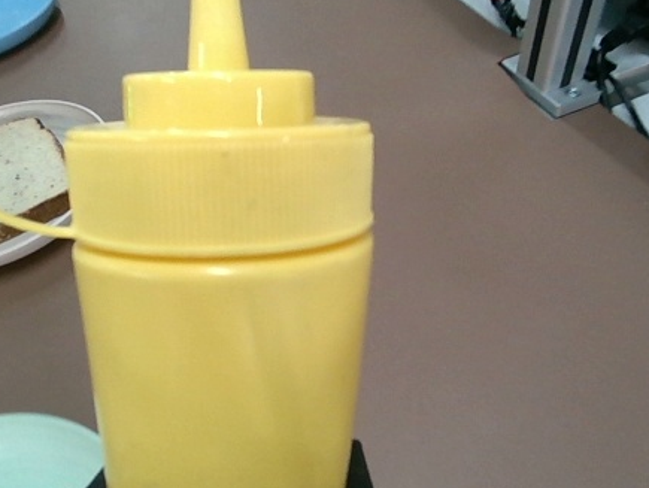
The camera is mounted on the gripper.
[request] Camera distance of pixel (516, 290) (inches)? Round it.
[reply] 14 in
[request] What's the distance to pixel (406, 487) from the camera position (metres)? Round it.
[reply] 0.29 m
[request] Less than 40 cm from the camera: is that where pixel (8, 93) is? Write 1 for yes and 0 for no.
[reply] 0
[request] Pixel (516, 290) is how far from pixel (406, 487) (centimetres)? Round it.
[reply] 14 cm
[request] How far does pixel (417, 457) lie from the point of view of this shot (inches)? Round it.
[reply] 12 in
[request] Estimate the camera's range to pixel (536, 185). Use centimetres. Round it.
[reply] 42 cm
